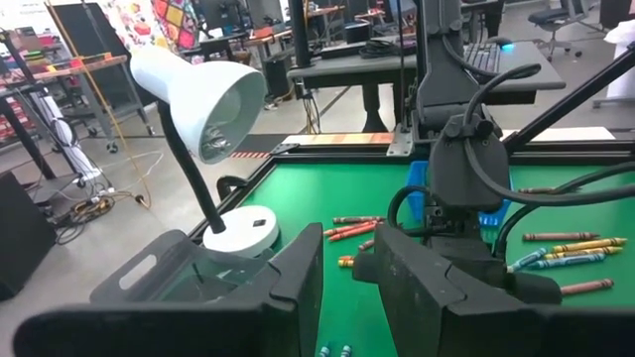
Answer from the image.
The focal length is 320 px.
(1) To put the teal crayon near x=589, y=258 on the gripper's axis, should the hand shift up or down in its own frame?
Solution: down
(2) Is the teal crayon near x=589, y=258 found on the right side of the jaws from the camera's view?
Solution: yes
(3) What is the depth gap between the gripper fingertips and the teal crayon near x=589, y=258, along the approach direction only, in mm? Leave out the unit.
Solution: 241
